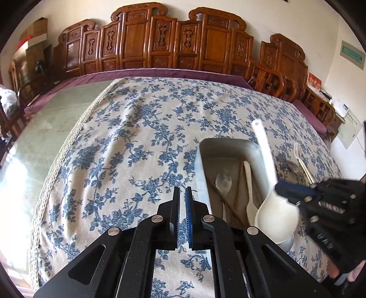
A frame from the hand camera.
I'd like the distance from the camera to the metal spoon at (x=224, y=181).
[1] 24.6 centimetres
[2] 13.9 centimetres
1
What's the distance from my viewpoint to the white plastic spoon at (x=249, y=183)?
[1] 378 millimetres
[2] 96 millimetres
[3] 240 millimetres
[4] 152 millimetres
3
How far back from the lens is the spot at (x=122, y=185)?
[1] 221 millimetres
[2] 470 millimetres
1
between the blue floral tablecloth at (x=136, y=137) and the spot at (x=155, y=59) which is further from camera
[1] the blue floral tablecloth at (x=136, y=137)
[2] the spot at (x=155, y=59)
2
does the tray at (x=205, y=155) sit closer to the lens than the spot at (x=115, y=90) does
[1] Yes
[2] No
1
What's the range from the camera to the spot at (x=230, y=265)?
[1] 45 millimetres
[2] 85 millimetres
1
